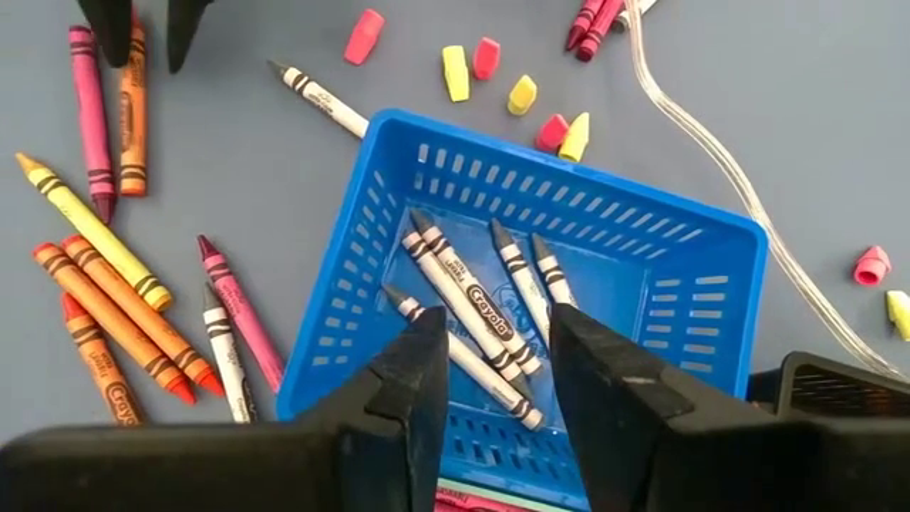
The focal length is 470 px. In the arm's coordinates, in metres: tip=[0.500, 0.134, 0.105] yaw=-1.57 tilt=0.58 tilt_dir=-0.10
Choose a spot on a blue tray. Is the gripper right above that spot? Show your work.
Blue tray: pixel (683, 285)
Where the gripper would land: (466, 345)
Error right in the image ≈ 0.092 m
Error up in the image ≈ 0.025 m
Image right, in the arm's axes = (cos(yaw), sin(yaw)) = (cos(-1.57), sin(-1.57)) = (0.001, -1.000)
Image up, in the arm's axes = (-sin(yaw), cos(yaw)) = (1.000, 0.001)
Move = error right × image right + error up × image up = 0.092 × (0.001, -1.000) + 0.025 × (1.000, 0.001) = (0.025, -0.092) m
Goal = tip + move = (0.500, 0.134) + (0.025, -0.092) = (0.525, 0.042) m
Length of the move = √(0.025² + (-0.092)²) = 0.095 m
Lined up (within 0.02 m)? 0.095 ≥ 0.02, so no
